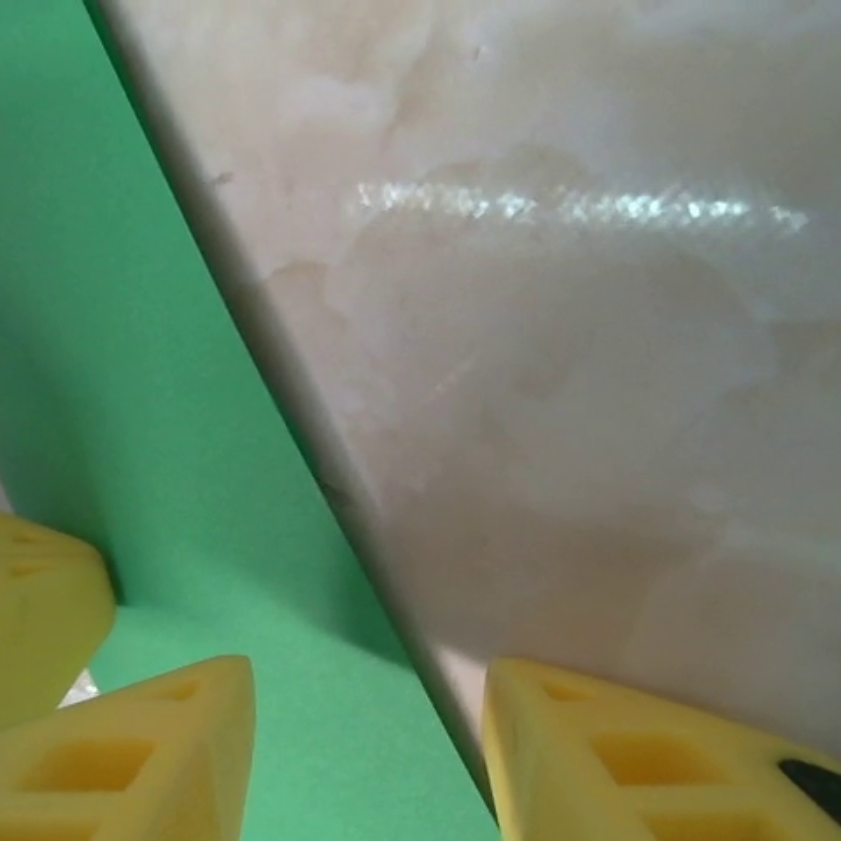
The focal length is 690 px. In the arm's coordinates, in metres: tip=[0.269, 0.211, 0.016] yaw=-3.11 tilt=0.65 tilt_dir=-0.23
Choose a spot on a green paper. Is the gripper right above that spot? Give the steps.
Green paper: pixel (130, 424)
Where the gripper would land: (400, 665)
Gap right in the image ≈ -0.055 m
Gap up in the image ≈ 0.027 m
Image right, in the arm's axes = (cos(yaw), sin(yaw)) = (cos(-3.11), sin(-3.11)) = (-1.000, -0.032)
Image up, in the arm's axes = (-sin(yaw), cos(yaw)) = (0.032, -1.000)
Move = gap right × image right + gap up × image up = -0.055 × (-1.000, -0.032) + 0.027 × (0.032, -1.000) = (0.056, -0.025) m
Target = tip + move = (0.269, 0.211) + (0.056, -0.025) = (0.325, 0.186) m
Distance to move = √(0.056² + (-0.025)²) = 0.061 m
Lined up (within 0.02 m)? 0.061 ≥ 0.02, so no
